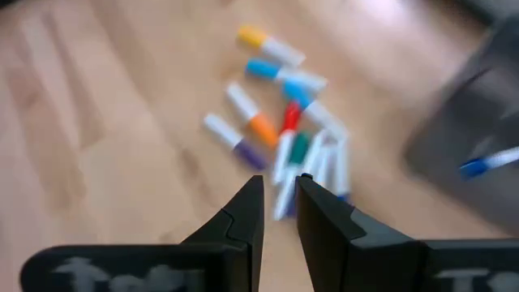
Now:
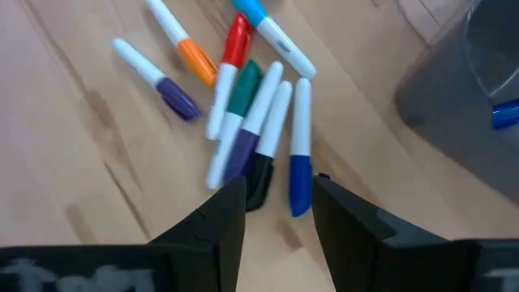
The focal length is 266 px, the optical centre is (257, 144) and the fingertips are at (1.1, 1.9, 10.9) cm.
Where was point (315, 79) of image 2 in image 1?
[347, 141]
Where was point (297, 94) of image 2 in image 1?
[336, 151]
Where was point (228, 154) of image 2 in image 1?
[288, 195]
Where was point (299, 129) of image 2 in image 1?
[340, 174]
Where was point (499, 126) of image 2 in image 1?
[473, 174]
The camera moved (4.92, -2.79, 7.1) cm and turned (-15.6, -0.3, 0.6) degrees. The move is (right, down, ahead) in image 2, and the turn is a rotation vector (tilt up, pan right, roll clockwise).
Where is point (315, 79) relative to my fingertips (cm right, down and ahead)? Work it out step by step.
Match in image 1: (347, 141)
Lens distortion: small
Corrected for the turn = (347, 141) rotated by (15.6, 0.3, -0.6) degrees = (352, 65)
Parallax in x = 352 - 315 = 37 px
Pixels from centre = 352 - 257 = 95 px
Depth = (focal length * move right - pixels from centre * move ahead) / parallax = (266 * 4.92 - 95 * 7.1) / 37 = (1308.72 - 674.5) / 37 = 634.22 / 37 = 17.1 cm
Right of the camera = (x - centre x) * depth / focal length = (315 - 257) * 17.1 / 266 = 3.7 cm
Down from the camera = (y - centre y) * depth / focal length = (79 - 144) * 17.1 / 266 = -4.2 cm
Offset = (right, down, depth) - fingertips = (3.7, -4.2, 17.1) - (1.1, 1.9, 10.9) = (2.6, -6.1, 6.2) cm
Would the fingertips close on that exact spot? no
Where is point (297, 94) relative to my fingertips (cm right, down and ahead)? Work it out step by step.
Match in image 1: (336, 151)
Lens distortion: small
Corrected for the turn = (336, 151) rotated by (15.6, 0.3, -0.6) degrees = (340, 76)
Parallax in x = 340 - 297 = 43 px
Pixels from centre = 340 - 257 = 83 px
Depth = (focal length * move right - pixels from centre * move ahead) / parallax = (266 * 4.92 - 83 * 7.1) / 43 = (1308.72 - 589.3) / 43 = 719.42 / 43 = 16.7 cm
Right of the camera = (x - centre x) * depth / focal length = (297 - 257) * 16.7 / 266 = 2.5 cm
Down from the camera = (y - centre y) * depth / focal length = (94 - 144) * 16.7 / 266 = -3.1 cm
Offset = (right, down, depth) - fingertips = (2.5, -3.1, 16.7) - (1.1, 1.9, 10.9) = (1.4, -5.0, 5.8) cm
Would the fingertips close on that exact spot? no
